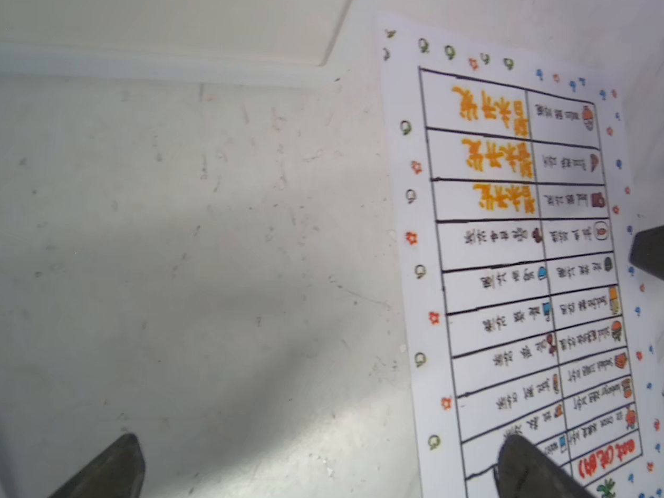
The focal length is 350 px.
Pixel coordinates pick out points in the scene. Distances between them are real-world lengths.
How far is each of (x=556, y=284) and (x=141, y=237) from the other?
0.721 feet

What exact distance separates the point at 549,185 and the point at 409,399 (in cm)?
15.0

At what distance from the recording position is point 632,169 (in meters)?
0.261

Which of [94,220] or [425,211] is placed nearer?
[94,220]

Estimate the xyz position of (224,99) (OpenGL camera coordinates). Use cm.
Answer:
(-4.2, 5.4, -13.7)

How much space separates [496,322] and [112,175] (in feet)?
0.603

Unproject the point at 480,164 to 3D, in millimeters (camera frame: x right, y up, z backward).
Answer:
(80, 42, -194)

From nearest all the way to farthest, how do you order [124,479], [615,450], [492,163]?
1. [124,479]
2. [492,163]
3. [615,450]

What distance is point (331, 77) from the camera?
0.487 feet

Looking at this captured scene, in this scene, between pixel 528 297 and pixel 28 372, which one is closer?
pixel 28 372

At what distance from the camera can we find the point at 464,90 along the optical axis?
19.4 centimetres

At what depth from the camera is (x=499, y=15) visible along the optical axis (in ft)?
0.699

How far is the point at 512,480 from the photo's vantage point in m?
0.088

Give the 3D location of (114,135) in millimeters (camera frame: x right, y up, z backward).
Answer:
(-74, 36, -120)

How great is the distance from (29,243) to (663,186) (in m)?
0.392

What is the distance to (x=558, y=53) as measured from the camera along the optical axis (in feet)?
0.772

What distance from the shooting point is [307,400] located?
14.0 cm

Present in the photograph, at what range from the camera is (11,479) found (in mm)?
100

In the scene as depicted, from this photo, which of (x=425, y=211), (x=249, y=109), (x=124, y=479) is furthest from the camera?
(x=425, y=211)

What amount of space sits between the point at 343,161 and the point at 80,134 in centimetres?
9.7

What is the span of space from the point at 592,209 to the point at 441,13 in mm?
153

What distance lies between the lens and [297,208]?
0.479 ft

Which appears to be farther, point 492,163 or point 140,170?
point 492,163
